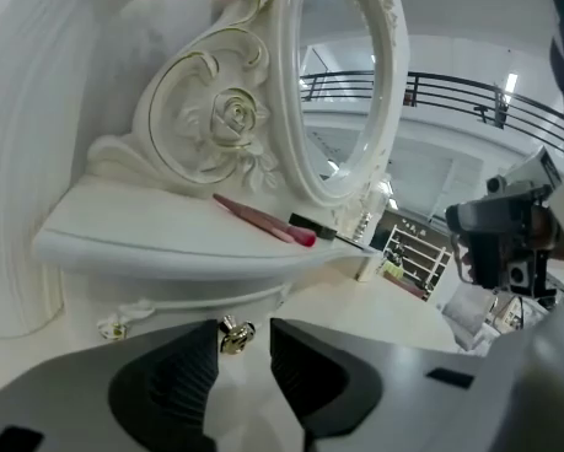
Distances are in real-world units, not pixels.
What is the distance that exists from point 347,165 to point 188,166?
1.591 ft

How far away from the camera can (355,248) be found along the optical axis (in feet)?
1.195

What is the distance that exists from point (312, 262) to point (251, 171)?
0.146 meters

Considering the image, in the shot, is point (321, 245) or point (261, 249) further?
point (321, 245)

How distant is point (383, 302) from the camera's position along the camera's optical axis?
43.1 centimetres

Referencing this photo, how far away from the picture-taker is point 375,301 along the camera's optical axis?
41.2 centimetres

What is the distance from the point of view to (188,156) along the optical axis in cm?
16.1

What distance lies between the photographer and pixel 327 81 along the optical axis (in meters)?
3.421

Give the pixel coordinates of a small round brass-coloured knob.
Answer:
[236, 335]

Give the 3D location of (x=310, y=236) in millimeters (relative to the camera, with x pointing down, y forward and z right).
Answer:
(10, 174, 26)

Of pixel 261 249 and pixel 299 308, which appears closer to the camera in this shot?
pixel 261 249

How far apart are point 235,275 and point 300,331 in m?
0.043

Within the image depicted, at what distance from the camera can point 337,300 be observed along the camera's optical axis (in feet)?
1.094

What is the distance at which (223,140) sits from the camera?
0.567 ft

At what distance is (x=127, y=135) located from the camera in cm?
11.4

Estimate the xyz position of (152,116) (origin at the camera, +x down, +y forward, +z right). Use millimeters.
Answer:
(-96, 120, -104)

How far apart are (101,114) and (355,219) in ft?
1.983

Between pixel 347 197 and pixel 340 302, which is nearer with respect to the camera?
pixel 340 302
